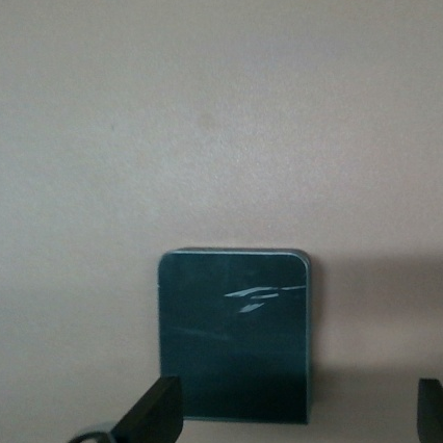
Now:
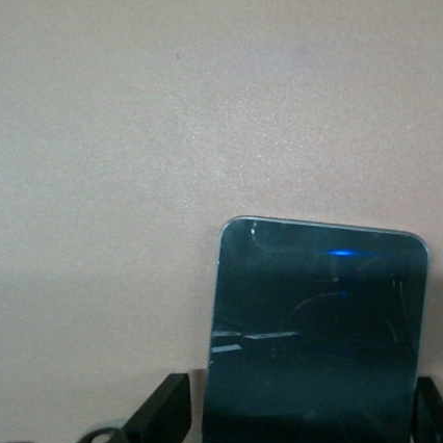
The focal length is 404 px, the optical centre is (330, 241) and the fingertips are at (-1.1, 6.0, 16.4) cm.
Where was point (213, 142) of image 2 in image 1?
[147, 191]
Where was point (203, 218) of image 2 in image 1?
[146, 249]
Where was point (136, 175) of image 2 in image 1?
[91, 219]
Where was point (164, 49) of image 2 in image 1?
[103, 122]
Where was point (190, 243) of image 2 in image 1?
[139, 269]
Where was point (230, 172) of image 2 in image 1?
[161, 212]
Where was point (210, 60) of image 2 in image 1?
[138, 128]
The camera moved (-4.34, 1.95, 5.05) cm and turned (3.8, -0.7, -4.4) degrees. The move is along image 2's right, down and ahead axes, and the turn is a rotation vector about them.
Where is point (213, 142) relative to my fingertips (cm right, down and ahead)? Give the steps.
In image 1: (147, 191)
Lens distortion: small
Without the rotation = (147, 191) rotated by (-3.8, 0.7, 4.4) degrees = (157, 205)
Disparity in y = 205 - 142 = 63 px
Pixels from centre = 205 - 241 = -36 px
Depth = (focal length * move down - pixels from centre * move ahead) / disparity = (404 * 1.95 - (-36) * 5.05) / 63 = (787.8 - (-181.8)) / 63 = 969.6 / 63 = 15.4 cm
Right of the camera = (x - centre x) * depth / focal length = (213 - 330) * 15.4 / 404 = -4.5 cm
Down from the camera = (y - centre y) * depth / focal length = (142 - 241) * 15.4 / 404 = -3.8 cm
From the fingertips = (right, down, depth) - fingertips = (-4.5, -3.8, 15.4) - (-1.1, 6.0, 16.4) = (-3.4, -9.8, -1.0) cm
Between the fingers? no
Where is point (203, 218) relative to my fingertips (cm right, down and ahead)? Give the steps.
In image 1: (146, 249)
Lens distortion: small
Without the rotation = (146, 249) rotated by (-3.8, 0.7, 4.4) degrees = (150, 262)
Disparity in x = 150 - 203 = -53 px
Pixels from centre = 150 - 330 = -180 px
Depth = (focal length * move right - pixels from centre * move ahead) / disparity = (404 * (-4.34) - (-180) * 5.05) / (-53) = (-1753.36 - (-909)) / (-53) = -844.36 / (-53) = 15.9 cm
Right of the camera = (x - centre x) * depth / focal length = (203 - 330) * 15.9 / 404 = -5.0 cm
Down from the camera = (y - centre y) * depth / focal length = (218 - 241) * 15.9 / 404 = -0.9 cm
From the fingertips = (right, down, depth) - fingertips = (-5.0, -0.9, 15.9) - (-1.1, 6.0, 16.4) = (-3.9, -6.9, -0.5) cm
Between the fingers? no
